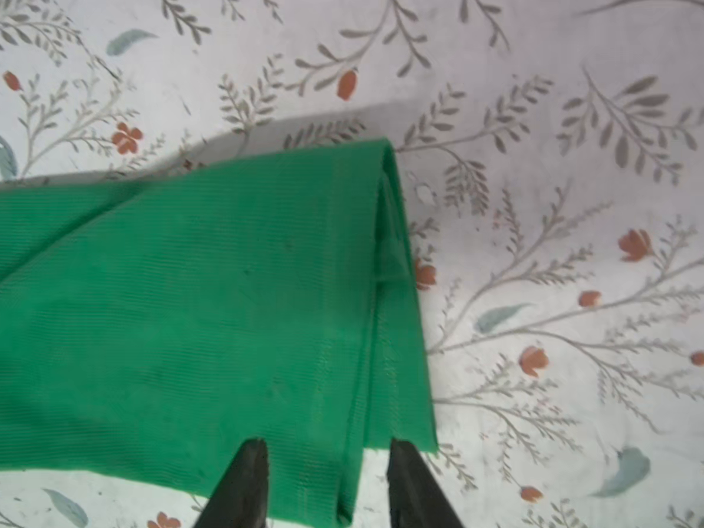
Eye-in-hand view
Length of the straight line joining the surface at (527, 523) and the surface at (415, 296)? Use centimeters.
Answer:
11.0 cm
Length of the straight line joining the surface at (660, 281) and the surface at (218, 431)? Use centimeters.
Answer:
19.2 cm
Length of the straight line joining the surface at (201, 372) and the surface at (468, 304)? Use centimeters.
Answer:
11.7 cm
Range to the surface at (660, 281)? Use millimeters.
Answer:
161 mm
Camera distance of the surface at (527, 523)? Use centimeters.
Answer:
18.6 cm
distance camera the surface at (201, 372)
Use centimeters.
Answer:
17.1 cm
